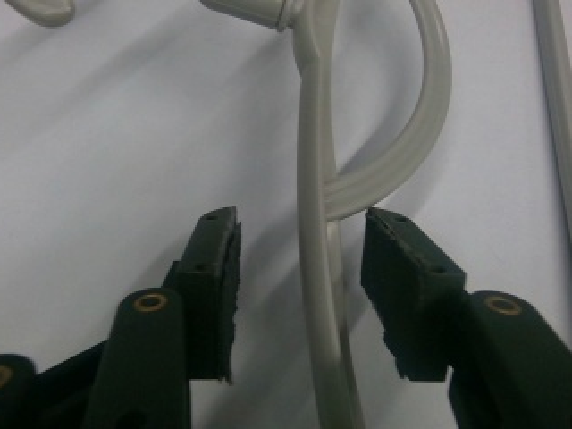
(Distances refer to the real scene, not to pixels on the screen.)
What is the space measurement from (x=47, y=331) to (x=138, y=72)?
9.5 cm

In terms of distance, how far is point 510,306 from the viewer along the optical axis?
6.6 centimetres

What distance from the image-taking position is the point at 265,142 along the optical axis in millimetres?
134

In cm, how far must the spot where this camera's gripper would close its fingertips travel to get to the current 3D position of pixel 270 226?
1.3

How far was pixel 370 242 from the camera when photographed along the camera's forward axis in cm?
9.1

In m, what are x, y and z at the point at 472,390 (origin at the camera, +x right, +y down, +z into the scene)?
(0.030, 0.028, 0.063)

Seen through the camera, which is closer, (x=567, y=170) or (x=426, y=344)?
(x=426, y=344)

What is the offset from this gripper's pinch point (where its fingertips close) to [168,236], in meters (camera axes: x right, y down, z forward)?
(-0.041, -0.001, 0.006)

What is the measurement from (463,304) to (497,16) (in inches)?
5.57

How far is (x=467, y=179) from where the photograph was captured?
0.13 metres

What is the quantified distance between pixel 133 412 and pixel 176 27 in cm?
14.8

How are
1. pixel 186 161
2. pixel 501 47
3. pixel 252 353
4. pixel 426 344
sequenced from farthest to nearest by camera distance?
pixel 501 47 > pixel 186 161 > pixel 252 353 > pixel 426 344

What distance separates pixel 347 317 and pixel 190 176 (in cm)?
6.8

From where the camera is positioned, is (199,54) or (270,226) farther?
(199,54)

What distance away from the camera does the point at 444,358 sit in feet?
0.24

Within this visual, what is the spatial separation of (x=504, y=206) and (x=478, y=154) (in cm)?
2.0

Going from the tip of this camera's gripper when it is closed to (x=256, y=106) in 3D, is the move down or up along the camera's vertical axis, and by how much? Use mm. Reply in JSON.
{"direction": "up", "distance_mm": 46}

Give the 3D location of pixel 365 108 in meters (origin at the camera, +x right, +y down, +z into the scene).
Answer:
(0.028, -0.038, 0.141)

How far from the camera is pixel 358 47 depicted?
0.496 ft

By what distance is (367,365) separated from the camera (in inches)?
3.71

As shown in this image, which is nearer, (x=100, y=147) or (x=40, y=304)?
(x=40, y=304)

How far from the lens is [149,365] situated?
0.05 metres

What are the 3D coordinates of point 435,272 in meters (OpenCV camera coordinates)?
(0.027, 0.010, 0.071)

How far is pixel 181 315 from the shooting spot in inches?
2.45

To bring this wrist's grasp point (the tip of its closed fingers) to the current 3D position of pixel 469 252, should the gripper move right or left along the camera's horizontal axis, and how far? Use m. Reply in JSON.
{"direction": "right", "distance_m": 0.052}

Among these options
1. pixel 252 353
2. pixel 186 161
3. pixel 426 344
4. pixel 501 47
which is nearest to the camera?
pixel 426 344
